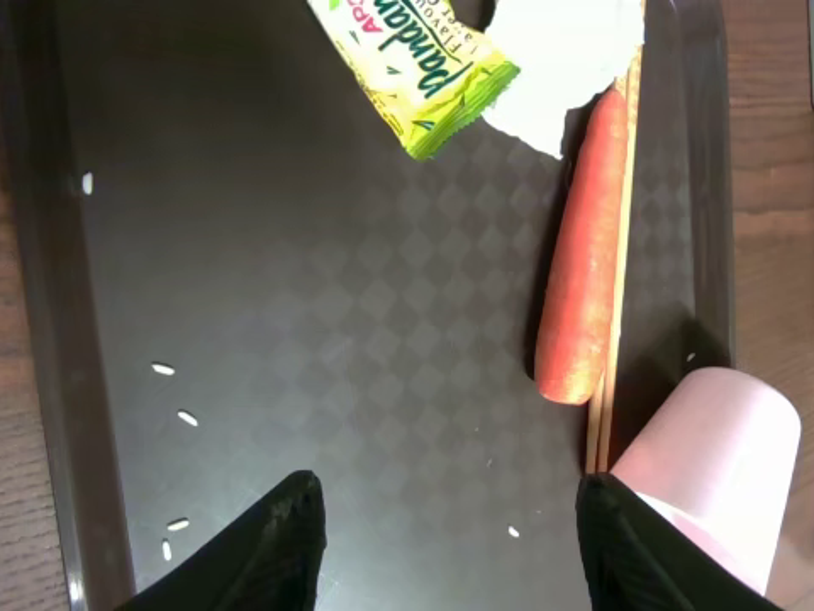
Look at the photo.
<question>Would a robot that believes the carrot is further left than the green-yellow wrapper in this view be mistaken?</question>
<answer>yes</answer>
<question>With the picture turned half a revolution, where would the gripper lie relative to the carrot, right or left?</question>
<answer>right</answer>
